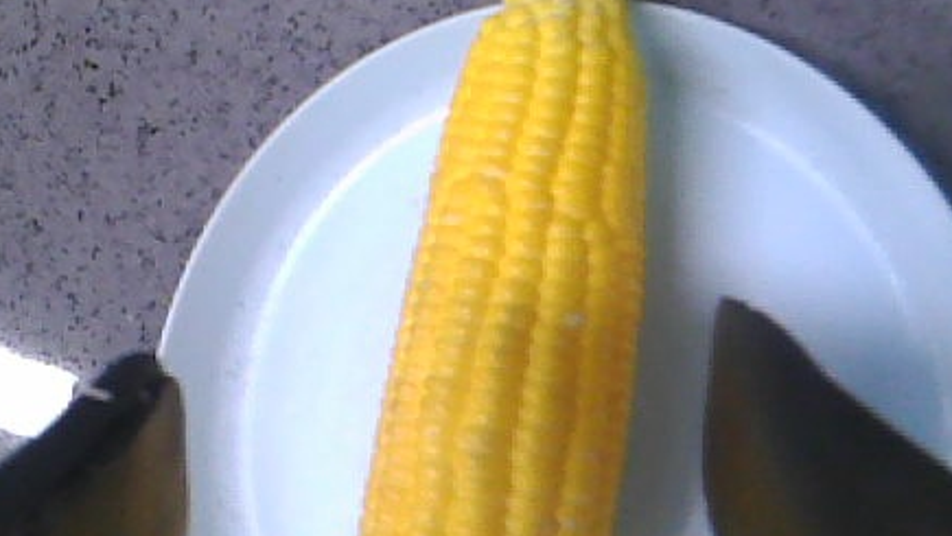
is the plate near column 793, row 208 right of my fingertips?
A) No
B) Yes
B)
Is the gripper's fingertip position short of the plate near column 793, row 208 after moving 20 cm forward?
A) No
B) Yes
A)
